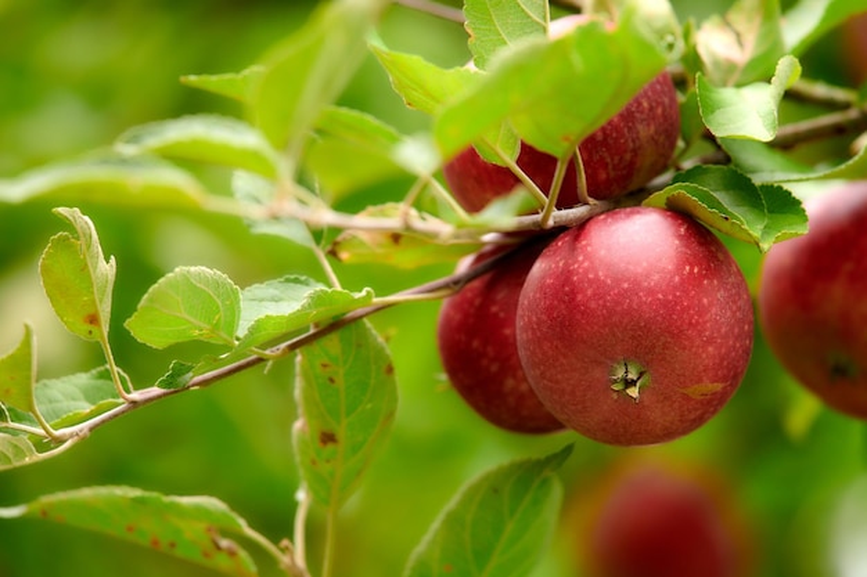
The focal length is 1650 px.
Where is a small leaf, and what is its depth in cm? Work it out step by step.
Location: (342, 410)
Opposite edges: (326, 505), (358, 321)
Apparent span = √((358 - 326)² + (505 - 321)²) = 187 px
Real span ≈ 6.5 cm
Distance = focal length × real span / apparent span = 1650 × 6.5 / 187 = 57.4 cm
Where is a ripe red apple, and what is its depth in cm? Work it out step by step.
Location: (636, 325)
Opposite edges: (567, 425), (702, 226)
Apparent span = √((702 - 567)² + (425 - 226)²) = 240 px
Real span ≈ 7.3 cm
Distance = focal length × real span / apparent span = 1650 × 7.3 / 240 = 50.2 cm
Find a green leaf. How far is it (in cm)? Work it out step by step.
Location: (553, 87)
Opposite edges: (434, 134), (661, 43)
Apparent span = √((661 - 434)² + (134 - 43)²) = 245 px
Real span ≈ 6.5 cm
Distance = focal length × real span / apparent span = 1650 × 6.5 / 245 = 43.8 cm
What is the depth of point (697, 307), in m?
0.491
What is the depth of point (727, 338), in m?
0.496
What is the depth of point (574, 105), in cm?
45.3
